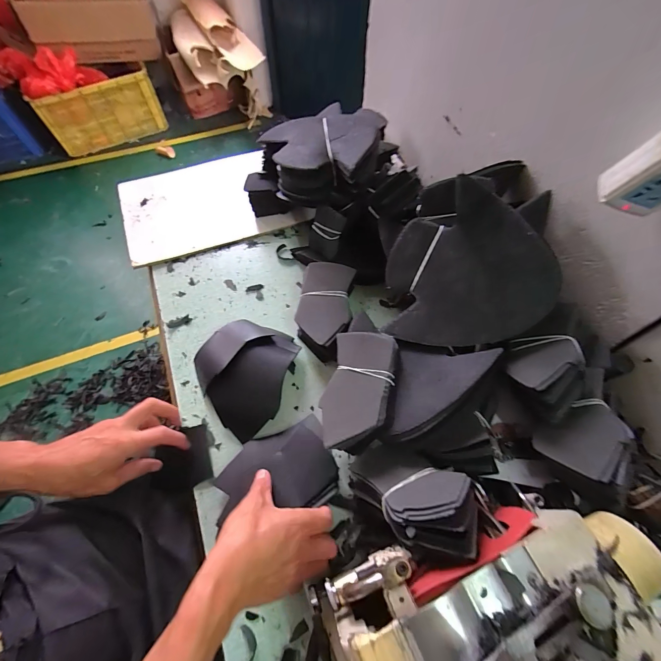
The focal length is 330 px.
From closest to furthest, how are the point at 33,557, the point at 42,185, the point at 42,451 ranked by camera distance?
1. the point at 33,557
2. the point at 42,451
3. the point at 42,185

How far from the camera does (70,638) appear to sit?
0.268m

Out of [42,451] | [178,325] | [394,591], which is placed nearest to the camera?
[394,591]

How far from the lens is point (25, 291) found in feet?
4.457

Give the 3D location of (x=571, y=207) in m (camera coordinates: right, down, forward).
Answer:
(0.293, -0.149, 0.398)

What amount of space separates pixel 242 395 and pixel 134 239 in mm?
350

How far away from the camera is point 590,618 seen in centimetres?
22.7

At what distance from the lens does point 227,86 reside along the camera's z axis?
1.648 metres

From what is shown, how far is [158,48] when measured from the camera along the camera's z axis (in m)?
1.508

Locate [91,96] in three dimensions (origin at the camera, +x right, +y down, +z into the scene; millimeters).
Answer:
(-1095, -1072, 1498)

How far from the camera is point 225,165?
2.127ft

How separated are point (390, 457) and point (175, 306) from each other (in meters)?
0.389

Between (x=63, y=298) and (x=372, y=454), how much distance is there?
1.527m

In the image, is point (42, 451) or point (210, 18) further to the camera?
point (210, 18)

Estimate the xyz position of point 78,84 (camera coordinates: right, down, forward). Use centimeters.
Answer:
(-112.9, -110.4, 147.0)

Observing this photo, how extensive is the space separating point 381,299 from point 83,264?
1569mm

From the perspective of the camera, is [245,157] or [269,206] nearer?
[269,206]

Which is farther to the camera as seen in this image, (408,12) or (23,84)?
(23,84)

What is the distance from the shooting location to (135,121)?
1.665 m

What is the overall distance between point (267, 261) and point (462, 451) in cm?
41.2

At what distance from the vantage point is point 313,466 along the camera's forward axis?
0.389 metres

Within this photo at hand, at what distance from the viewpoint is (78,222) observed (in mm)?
1540

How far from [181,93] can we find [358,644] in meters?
2.229
